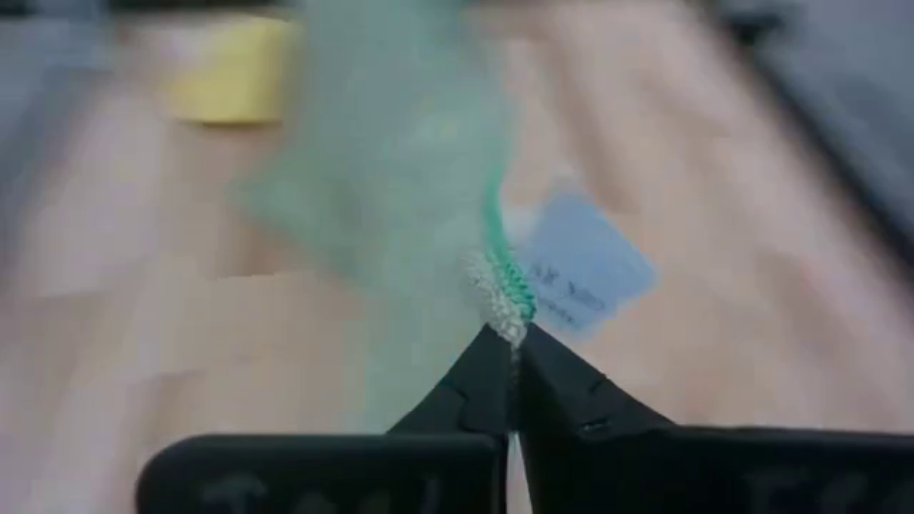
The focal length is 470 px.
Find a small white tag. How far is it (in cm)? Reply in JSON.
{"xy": [589, 270], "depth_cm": 36.8}
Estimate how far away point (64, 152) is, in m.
0.435
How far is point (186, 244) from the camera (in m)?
0.378
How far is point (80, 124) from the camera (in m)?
0.456
